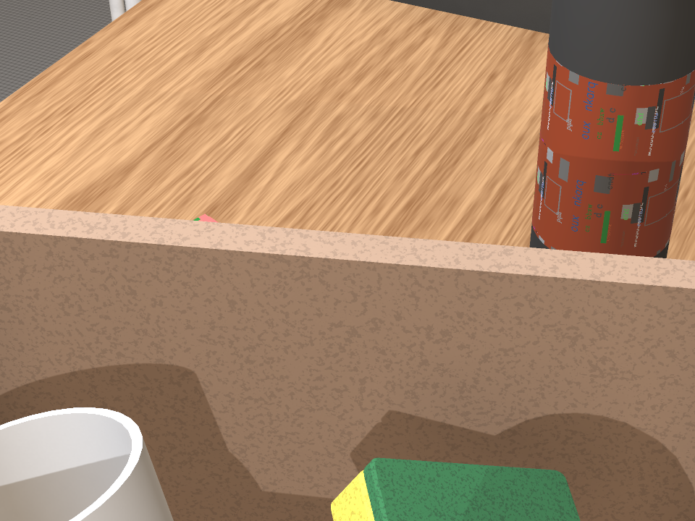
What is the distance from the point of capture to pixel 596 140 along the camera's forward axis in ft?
2.043

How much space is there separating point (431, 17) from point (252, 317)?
62.4 centimetres

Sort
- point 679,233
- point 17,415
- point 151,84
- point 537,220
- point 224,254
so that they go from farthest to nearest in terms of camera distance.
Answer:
point 151,84
point 679,233
point 537,220
point 17,415
point 224,254

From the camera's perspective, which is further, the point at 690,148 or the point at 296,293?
the point at 690,148

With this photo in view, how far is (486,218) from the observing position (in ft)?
2.531

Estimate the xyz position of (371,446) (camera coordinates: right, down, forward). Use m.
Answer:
(0.008, 0.064, 0.430)

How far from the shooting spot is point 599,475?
1.381 feet

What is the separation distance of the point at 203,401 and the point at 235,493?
0.150 feet

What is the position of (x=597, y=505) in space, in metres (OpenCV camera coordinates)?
(0.086, 0.084, 0.430)

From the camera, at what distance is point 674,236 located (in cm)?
75.4

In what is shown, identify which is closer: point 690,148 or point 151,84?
point 690,148

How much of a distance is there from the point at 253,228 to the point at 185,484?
0.114m

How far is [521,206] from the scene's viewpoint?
78.0 cm

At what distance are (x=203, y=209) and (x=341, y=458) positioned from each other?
1.222ft

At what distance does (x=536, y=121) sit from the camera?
33.79 inches

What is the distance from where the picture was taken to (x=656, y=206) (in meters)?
0.650

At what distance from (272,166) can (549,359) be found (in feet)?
1.479

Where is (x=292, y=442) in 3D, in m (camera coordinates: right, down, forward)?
(-0.019, 0.063, 0.434)

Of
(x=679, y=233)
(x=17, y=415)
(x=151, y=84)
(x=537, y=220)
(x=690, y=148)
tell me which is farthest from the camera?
(x=151, y=84)

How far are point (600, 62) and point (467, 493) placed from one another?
292 millimetres

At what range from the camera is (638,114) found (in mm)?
610

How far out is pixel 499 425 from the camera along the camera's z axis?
1.358ft
